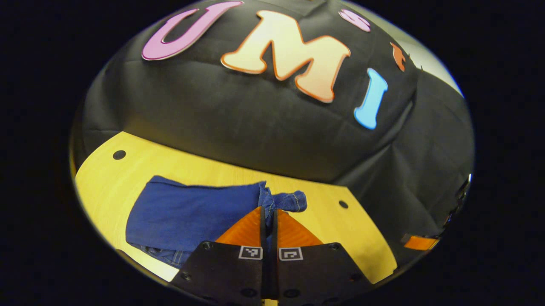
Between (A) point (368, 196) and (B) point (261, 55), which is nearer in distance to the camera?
(B) point (261, 55)

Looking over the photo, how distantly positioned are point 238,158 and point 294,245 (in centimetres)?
43.2

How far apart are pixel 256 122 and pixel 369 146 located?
544 mm

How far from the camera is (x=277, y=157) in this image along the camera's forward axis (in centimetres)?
50.2

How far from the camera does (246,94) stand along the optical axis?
376 millimetres

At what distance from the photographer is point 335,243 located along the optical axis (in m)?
0.06

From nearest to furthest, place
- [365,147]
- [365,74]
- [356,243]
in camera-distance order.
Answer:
[356,243], [365,74], [365,147]

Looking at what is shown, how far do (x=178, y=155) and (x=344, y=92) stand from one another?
64.0cm

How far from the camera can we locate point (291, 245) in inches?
2.80

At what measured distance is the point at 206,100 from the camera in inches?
14.26

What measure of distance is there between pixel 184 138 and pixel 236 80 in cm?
28.5

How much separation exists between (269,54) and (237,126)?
295 mm

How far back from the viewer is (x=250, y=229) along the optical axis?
0.302ft

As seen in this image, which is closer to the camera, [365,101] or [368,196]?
[365,101]

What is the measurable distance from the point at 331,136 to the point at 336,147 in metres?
0.06

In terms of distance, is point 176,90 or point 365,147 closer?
point 176,90

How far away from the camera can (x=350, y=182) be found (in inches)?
24.69

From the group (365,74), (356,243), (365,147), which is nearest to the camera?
(356,243)

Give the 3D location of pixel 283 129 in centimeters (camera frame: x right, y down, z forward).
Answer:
(3.7, -10.0, 45.3)

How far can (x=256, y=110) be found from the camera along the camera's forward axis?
40.7 centimetres

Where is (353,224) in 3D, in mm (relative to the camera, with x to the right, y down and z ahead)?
(269, 261, 340)

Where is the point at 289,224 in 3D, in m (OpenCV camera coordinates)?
(0.015, 0.068, 0.104)

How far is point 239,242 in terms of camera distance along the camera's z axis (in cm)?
7.1
